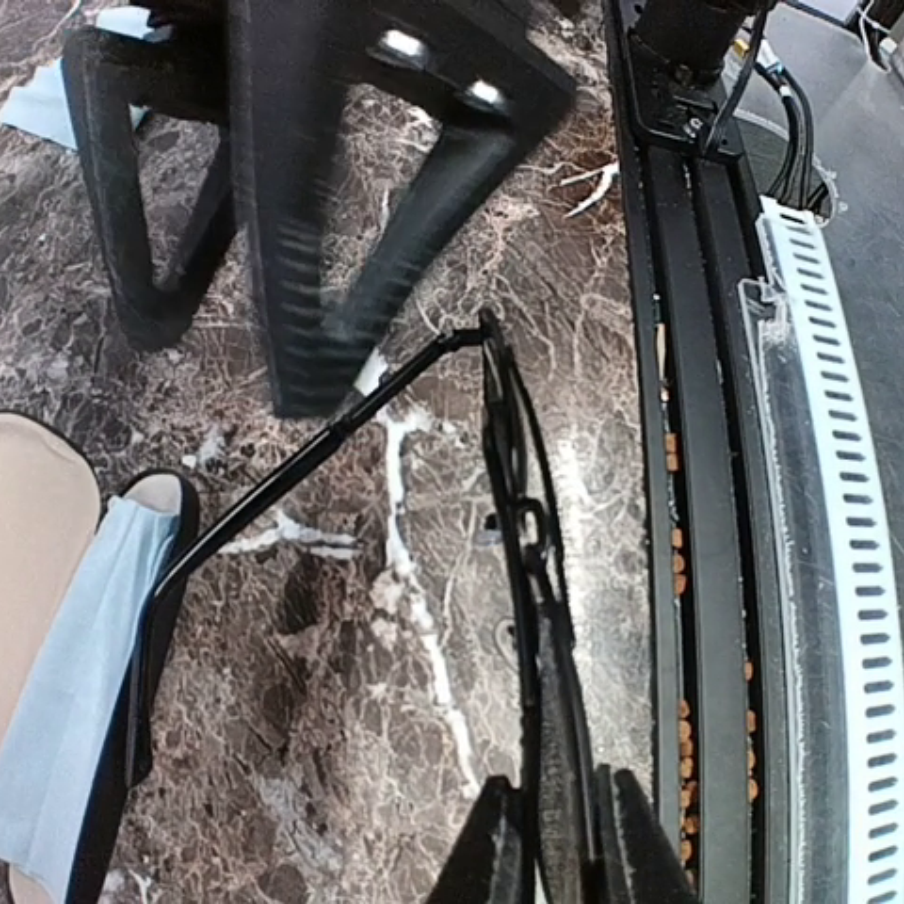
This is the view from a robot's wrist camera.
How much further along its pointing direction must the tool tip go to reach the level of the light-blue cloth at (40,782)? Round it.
~1 in

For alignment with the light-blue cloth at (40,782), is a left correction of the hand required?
Yes

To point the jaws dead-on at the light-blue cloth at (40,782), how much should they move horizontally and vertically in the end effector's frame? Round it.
7 in to the left; 3 in down

